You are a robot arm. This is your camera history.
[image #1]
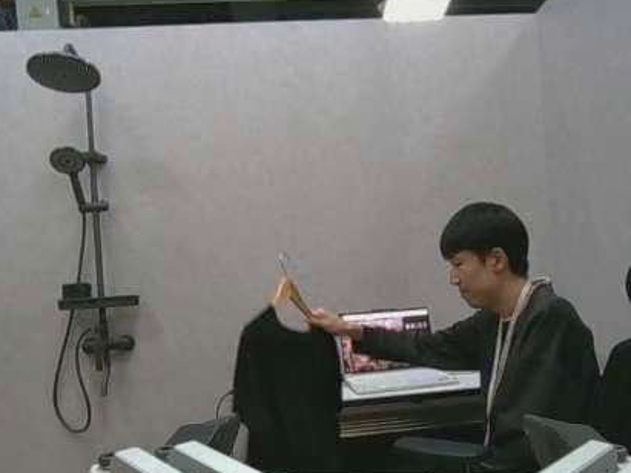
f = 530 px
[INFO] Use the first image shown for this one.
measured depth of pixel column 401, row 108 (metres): 2.06
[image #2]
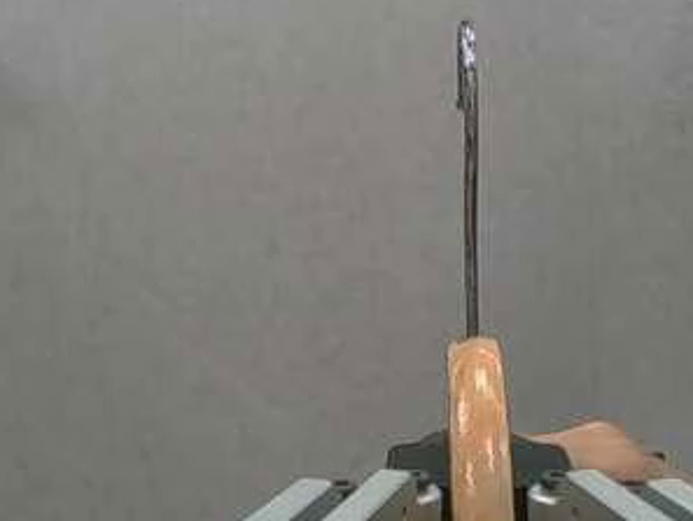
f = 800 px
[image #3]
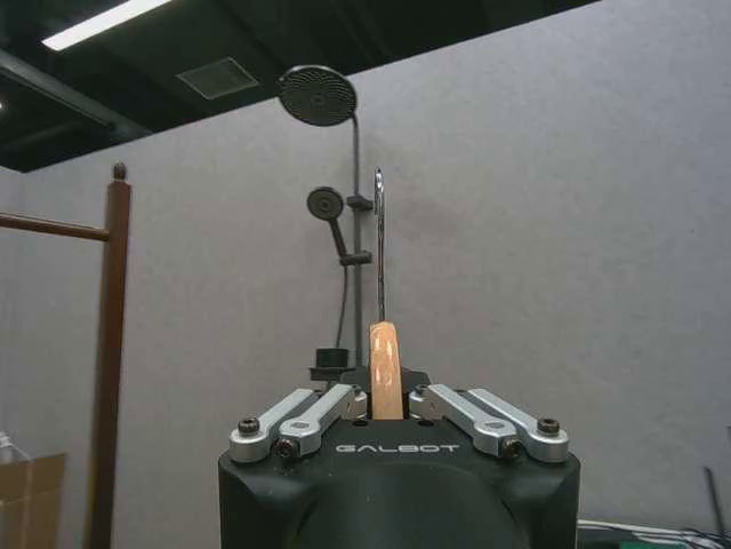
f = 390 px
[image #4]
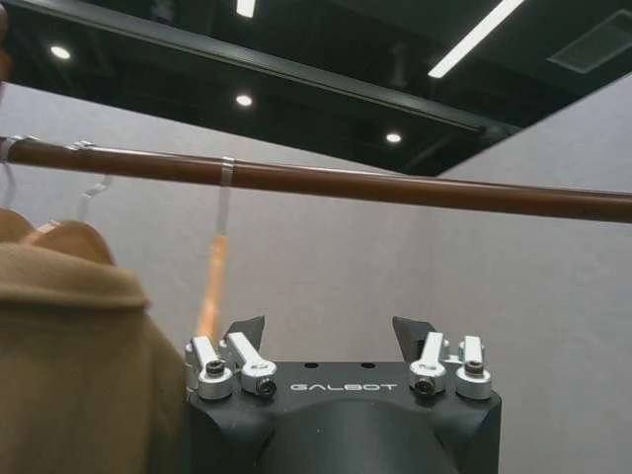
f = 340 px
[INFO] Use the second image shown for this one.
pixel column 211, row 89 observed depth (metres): 1.21
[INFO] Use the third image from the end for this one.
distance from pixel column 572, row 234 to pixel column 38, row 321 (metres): 0.78
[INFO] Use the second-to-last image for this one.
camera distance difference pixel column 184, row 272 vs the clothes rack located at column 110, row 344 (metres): 0.87
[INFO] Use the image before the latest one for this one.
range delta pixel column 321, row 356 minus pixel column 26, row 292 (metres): -0.73
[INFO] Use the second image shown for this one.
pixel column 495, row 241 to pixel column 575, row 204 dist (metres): 0.14
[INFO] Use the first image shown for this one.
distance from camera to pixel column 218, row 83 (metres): 2.04
